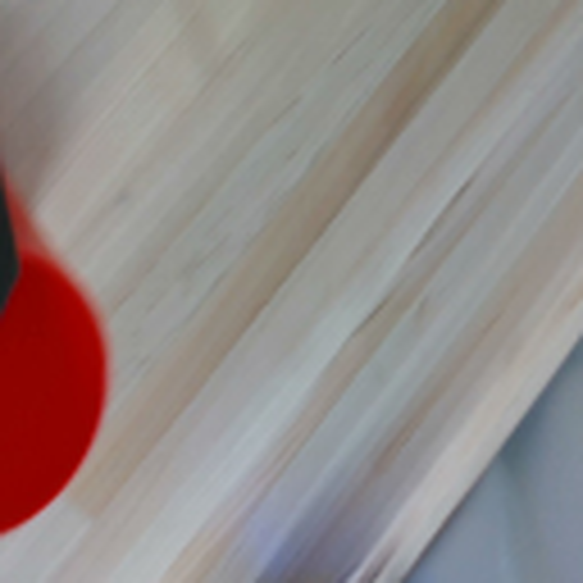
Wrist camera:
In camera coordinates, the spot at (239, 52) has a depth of 26.0cm.
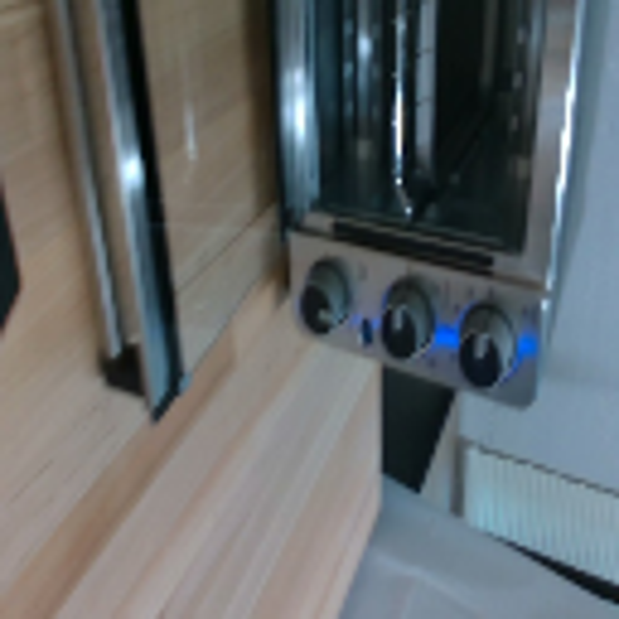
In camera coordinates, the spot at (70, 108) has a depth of 28.1cm.
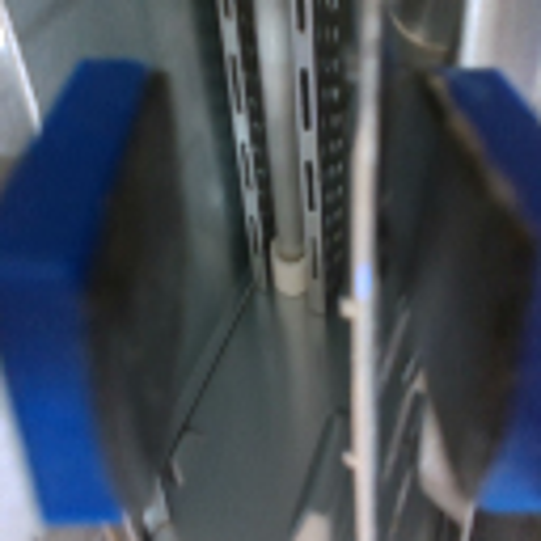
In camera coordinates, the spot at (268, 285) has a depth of 20.7cm.
